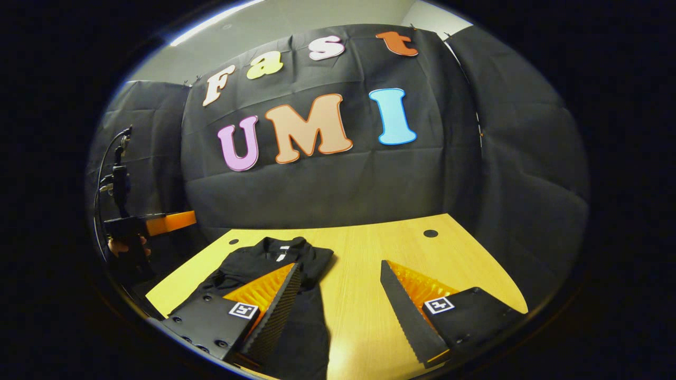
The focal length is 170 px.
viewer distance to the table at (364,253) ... 0.534 metres
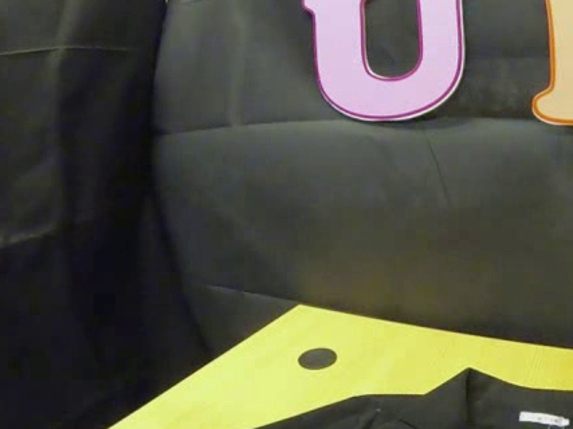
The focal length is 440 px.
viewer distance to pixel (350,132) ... 0.732 metres
